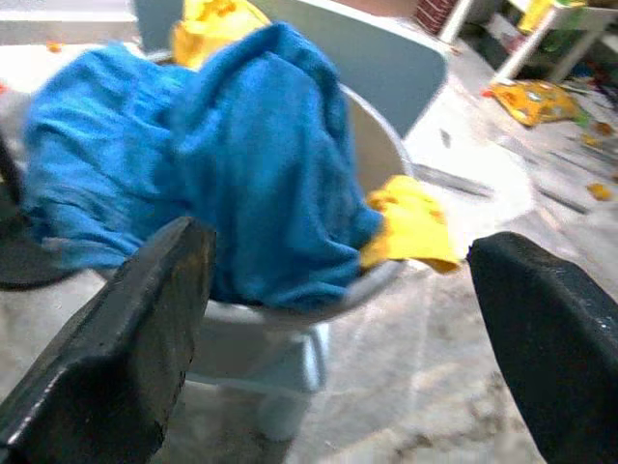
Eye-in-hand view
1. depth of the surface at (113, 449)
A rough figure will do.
6 centimetres, roughly.
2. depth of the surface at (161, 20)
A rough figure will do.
45 centimetres, roughly.
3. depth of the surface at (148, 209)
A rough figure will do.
29 centimetres, roughly.
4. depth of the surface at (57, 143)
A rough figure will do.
29 centimetres, roughly.
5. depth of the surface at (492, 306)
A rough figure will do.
9 centimetres, roughly.
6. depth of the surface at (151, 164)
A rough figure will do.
29 centimetres, roughly.
